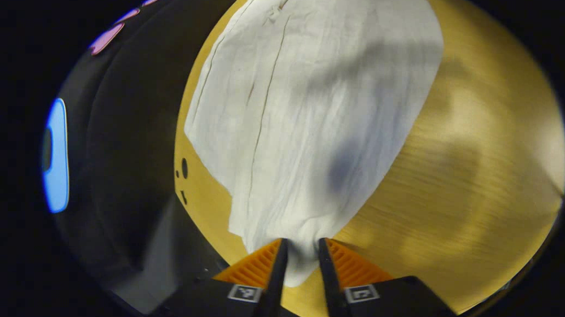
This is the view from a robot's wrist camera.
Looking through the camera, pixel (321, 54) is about 12 cm away.
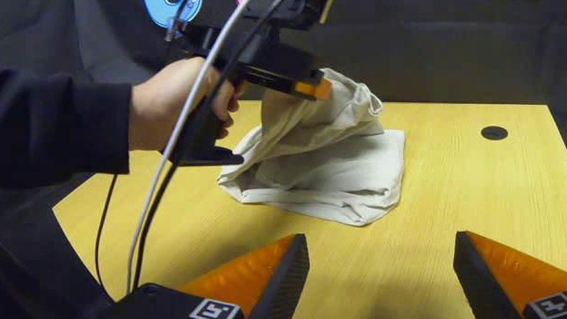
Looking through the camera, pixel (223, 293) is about 11 cm away.
